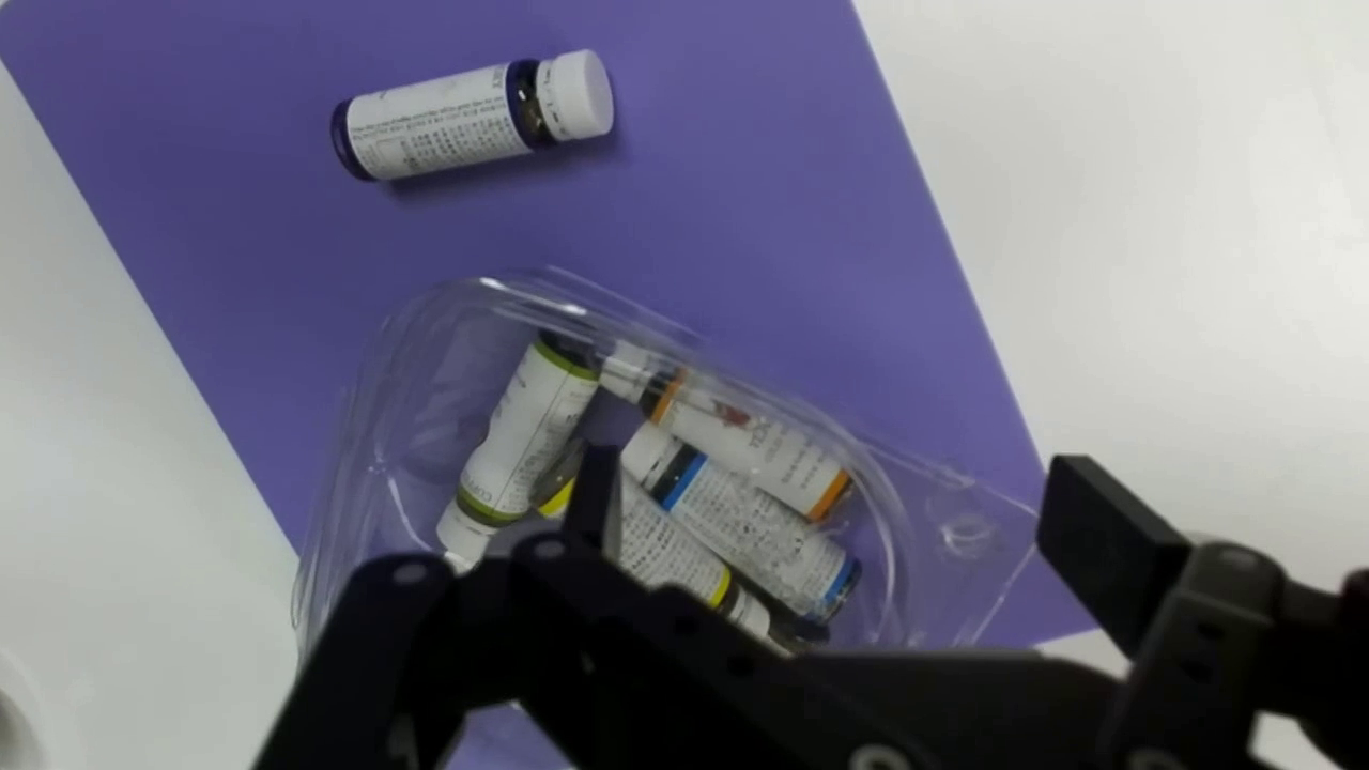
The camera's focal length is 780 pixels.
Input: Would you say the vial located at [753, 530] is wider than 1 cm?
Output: Yes.
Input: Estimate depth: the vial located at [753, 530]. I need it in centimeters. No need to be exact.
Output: Roughly 23 cm from the viewpoint.
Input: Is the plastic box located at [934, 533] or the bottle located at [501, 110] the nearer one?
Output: Looks like the plastic box.
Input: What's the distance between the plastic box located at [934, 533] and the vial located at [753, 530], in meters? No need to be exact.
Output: Close to 0.07 m.
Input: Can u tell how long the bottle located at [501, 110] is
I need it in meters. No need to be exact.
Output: Estimated 0.08 m.
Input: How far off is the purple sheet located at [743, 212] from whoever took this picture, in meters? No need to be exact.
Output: About 0.23 m.
